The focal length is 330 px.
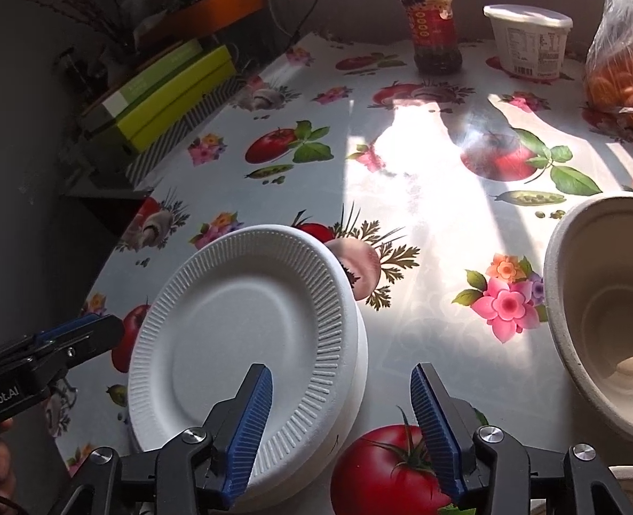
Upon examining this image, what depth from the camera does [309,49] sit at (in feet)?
1.701

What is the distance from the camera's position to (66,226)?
33.90 inches

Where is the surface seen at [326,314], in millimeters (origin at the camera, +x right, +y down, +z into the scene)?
(5, 29, 166)

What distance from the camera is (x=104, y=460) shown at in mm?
59

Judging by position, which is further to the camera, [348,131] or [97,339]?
[348,131]

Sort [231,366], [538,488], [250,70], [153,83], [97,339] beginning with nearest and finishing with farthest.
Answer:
1. [538,488]
2. [97,339]
3. [231,366]
4. [153,83]
5. [250,70]

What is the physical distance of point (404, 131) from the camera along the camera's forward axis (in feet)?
0.974

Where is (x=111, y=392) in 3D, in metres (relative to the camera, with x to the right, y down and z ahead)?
(-0.182, 0.112, 0.228)

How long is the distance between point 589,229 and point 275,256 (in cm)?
18.5

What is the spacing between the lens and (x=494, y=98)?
0.964 ft

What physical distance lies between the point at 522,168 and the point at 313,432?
242 millimetres

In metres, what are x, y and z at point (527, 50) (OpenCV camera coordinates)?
(0.244, -0.258, 0.276)

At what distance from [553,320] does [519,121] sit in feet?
0.809

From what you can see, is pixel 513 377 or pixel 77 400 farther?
pixel 77 400

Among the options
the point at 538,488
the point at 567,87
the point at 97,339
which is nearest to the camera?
the point at 538,488

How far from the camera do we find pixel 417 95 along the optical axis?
0.340 meters

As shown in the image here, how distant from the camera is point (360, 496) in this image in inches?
5.05

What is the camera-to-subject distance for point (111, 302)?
307 mm

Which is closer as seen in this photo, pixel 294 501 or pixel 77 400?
pixel 294 501

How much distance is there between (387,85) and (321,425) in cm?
40.0

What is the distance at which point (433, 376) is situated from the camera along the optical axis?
0.101m

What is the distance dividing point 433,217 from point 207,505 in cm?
21.2

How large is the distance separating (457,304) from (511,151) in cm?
15.8
